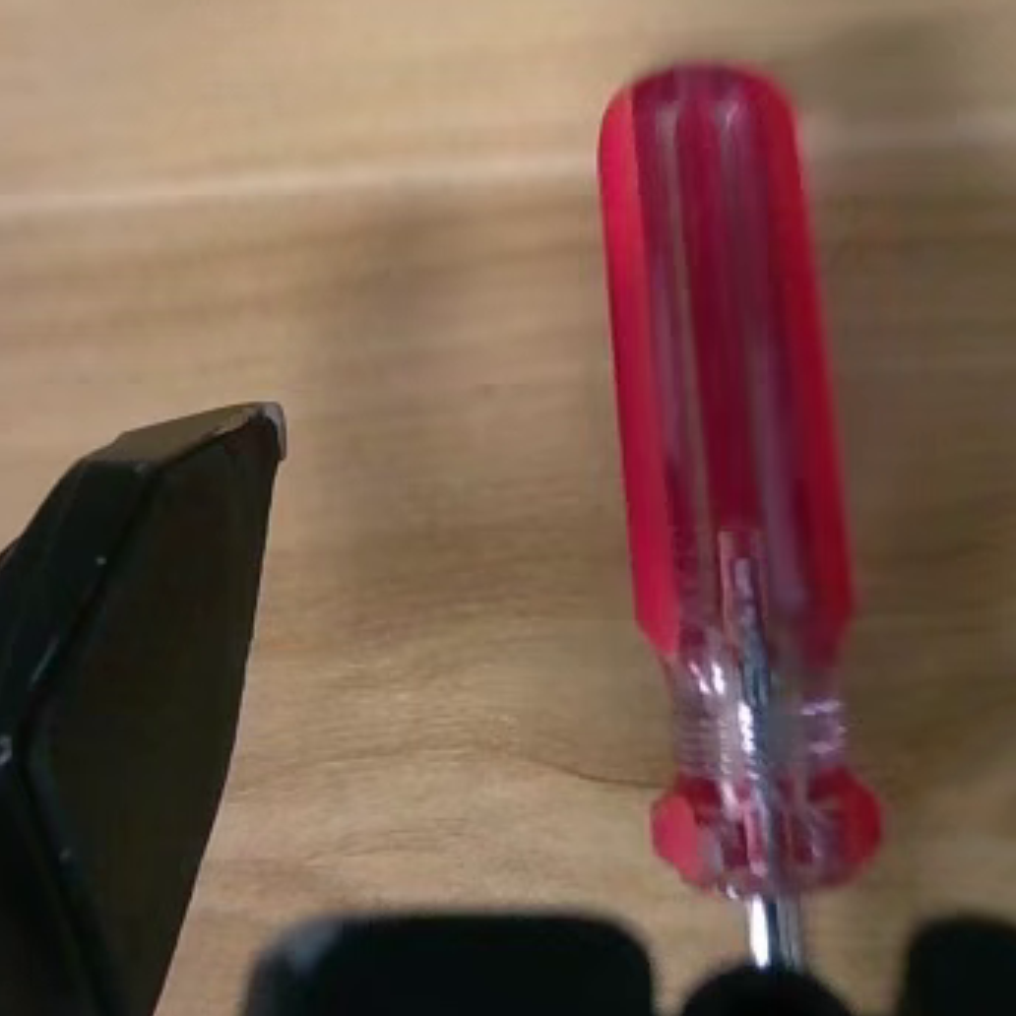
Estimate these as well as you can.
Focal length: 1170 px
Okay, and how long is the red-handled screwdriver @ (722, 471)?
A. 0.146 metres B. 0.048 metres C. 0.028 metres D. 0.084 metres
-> D. 0.084 metres
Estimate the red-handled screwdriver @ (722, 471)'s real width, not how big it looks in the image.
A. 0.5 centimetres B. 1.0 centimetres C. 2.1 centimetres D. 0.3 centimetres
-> C. 2.1 centimetres
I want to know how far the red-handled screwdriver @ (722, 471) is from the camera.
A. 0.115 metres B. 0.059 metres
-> A. 0.115 metres
